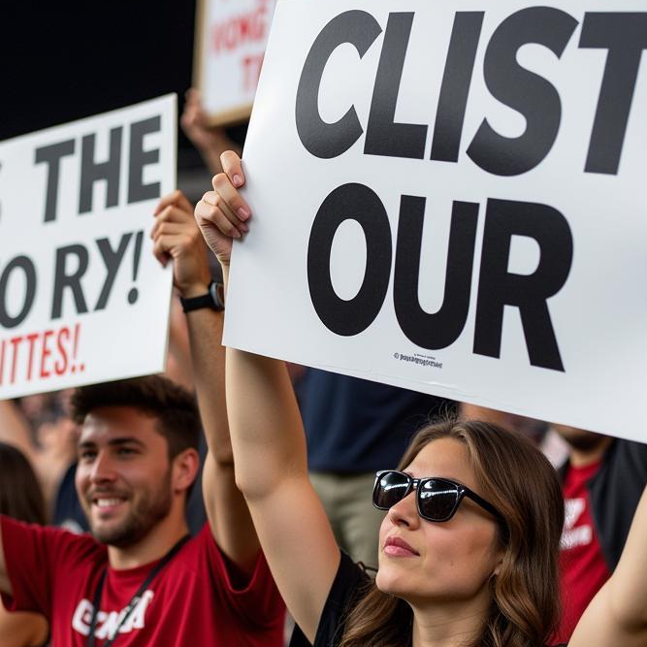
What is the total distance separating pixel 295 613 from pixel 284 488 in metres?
0.21

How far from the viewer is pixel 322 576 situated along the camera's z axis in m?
2.31

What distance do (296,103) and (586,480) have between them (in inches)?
64.2

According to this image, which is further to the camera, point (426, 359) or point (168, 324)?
point (168, 324)

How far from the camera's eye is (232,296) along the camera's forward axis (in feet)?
7.47

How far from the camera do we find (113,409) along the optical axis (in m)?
3.09

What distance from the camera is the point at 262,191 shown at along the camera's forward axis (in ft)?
7.46

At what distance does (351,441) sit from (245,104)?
1.49 meters

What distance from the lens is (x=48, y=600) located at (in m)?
3.09

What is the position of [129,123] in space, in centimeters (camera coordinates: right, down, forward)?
(-43, -44, 301)

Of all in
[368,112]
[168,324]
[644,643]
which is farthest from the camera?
[168,324]

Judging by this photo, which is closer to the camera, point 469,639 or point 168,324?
point 469,639

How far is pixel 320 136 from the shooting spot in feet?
7.22

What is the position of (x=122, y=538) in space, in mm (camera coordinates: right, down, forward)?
(-425, 456, 2909)

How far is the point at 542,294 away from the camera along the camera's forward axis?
186cm

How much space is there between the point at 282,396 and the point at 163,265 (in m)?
0.52

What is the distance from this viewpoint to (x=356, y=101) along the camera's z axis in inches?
85.2

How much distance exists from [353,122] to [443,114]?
7.2 inches

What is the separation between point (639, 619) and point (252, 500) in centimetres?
79

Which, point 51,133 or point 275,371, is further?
point 51,133

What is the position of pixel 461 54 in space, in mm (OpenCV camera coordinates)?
(203, -397, 2027)

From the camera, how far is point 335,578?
2318 mm

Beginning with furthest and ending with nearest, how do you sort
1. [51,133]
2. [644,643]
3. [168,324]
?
[51,133] → [168,324] → [644,643]
